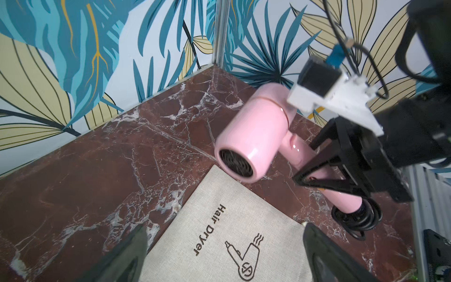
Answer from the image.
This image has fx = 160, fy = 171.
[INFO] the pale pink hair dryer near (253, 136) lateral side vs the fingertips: Right.
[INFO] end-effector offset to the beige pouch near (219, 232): Left by 1.1 cm / down by 18.5 cm / forward by 12.7 cm.
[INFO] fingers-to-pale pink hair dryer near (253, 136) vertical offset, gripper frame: Up by 1.4 cm.
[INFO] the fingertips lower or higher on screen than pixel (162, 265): Higher.
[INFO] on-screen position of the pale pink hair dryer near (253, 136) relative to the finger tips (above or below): Above.
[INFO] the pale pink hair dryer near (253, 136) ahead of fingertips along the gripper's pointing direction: 9.2 cm.
